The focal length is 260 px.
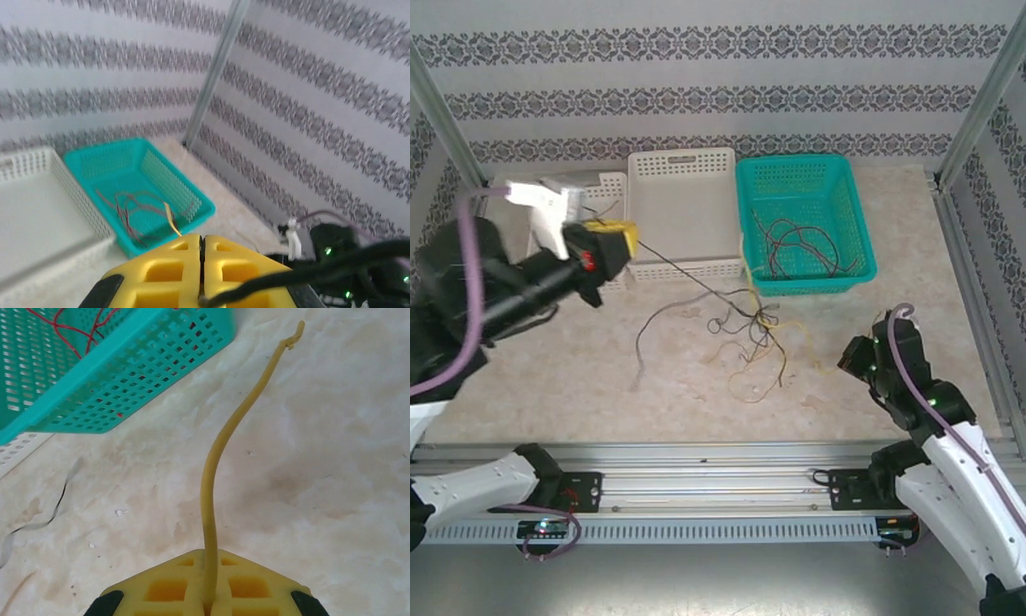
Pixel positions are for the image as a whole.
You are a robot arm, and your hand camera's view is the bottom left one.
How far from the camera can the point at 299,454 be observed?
203 millimetres

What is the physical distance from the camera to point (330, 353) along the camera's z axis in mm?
208

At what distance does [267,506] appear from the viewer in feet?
0.674

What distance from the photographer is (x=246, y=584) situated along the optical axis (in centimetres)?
7.1

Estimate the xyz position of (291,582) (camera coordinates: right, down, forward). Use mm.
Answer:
(22, 31, 67)

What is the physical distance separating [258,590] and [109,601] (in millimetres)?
39

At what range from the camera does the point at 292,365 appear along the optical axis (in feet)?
0.725

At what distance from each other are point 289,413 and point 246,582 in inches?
6.71

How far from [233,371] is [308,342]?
0.069 metres

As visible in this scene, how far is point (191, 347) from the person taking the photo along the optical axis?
0.755 feet

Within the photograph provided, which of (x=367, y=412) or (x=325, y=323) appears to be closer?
(x=367, y=412)

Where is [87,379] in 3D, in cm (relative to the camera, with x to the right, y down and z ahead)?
(-8.5, -6.0, 18.7)

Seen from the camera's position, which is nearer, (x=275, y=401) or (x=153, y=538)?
(x=275, y=401)

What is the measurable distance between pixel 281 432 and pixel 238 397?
0.176 ft

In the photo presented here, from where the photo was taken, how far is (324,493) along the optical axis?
0.189m

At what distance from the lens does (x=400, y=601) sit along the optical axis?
0.512 feet

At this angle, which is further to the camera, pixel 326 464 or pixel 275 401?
pixel 275 401
